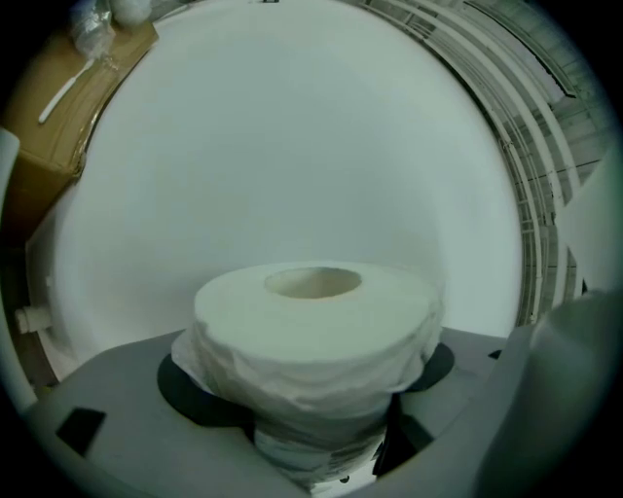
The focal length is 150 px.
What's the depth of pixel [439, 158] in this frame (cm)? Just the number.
19.7
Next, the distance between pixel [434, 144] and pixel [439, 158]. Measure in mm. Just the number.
28
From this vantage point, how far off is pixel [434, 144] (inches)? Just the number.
7.6
